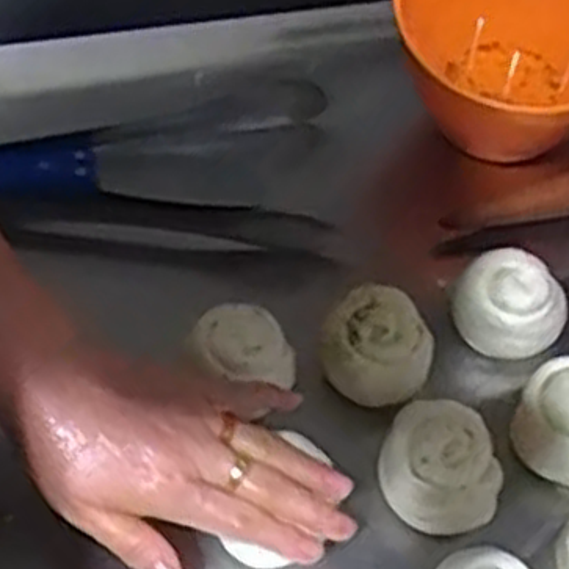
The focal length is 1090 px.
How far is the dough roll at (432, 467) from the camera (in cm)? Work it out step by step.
Edges: (442, 399), (442, 536)
Actual size ≈ 7.1 cm
Size in the image = 536 - 399 = 137 px
Distance = focal length × actual size / size in the image = 1090 × 7.1 / 137 = 56.5 cm
